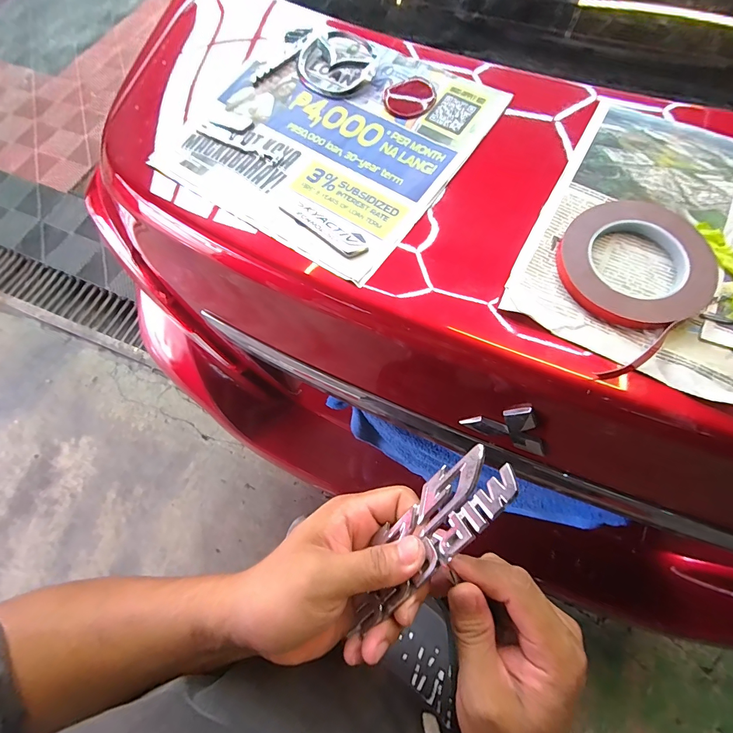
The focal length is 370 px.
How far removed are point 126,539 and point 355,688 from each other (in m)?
1.462

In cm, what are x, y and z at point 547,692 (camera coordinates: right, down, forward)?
(9.7, 17.6, 20.0)

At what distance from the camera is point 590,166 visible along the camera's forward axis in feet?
1.215

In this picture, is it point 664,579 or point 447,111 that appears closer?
point 447,111

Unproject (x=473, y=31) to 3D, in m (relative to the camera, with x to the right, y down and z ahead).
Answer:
(0.130, -0.406, 0.448)

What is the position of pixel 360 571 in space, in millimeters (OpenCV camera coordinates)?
(-3, 115, 207)

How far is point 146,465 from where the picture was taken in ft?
4.826

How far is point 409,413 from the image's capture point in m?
0.699

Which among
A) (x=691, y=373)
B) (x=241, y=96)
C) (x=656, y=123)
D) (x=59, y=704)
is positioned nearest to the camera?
(x=59, y=704)

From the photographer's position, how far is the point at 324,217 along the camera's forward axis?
37.2 centimetres

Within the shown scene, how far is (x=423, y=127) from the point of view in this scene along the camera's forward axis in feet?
1.347

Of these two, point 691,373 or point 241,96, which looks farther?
point 241,96

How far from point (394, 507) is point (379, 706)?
0.447ft

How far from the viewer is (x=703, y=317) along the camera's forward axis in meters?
0.311

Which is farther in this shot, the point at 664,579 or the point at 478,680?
the point at 664,579

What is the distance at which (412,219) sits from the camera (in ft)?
1.210

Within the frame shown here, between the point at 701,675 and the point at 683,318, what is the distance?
148.5cm

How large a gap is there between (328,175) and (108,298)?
6.261 feet

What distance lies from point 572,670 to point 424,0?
67.2cm

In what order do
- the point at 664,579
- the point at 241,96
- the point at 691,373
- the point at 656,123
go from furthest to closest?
the point at 664,579 > the point at 241,96 > the point at 656,123 > the point at 691,373

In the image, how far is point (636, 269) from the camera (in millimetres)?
333

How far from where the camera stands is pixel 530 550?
27.10 inches

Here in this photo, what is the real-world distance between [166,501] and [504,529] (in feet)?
4.054
